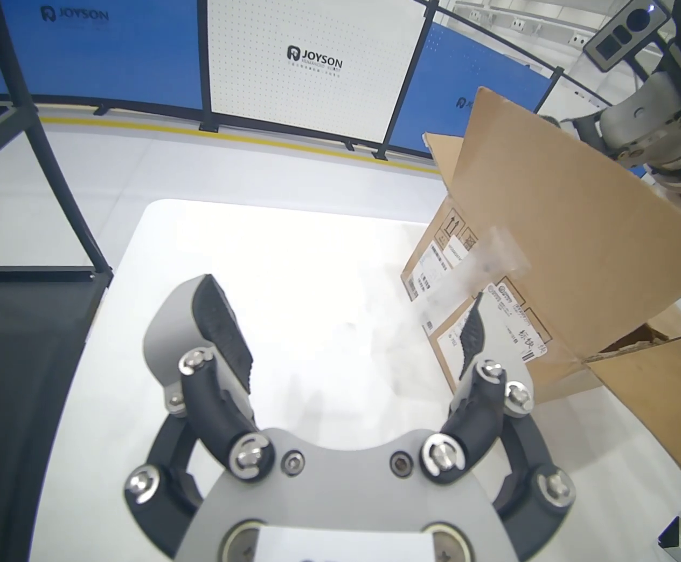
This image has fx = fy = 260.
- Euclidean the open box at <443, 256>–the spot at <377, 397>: 0.197 meters
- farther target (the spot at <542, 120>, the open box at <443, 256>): the open box at <443, 256>
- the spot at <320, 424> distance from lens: 0.263 meters
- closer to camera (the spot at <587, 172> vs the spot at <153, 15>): the spot at <587, 172>
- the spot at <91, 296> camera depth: 0.539 meters
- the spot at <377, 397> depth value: 0.296 meters
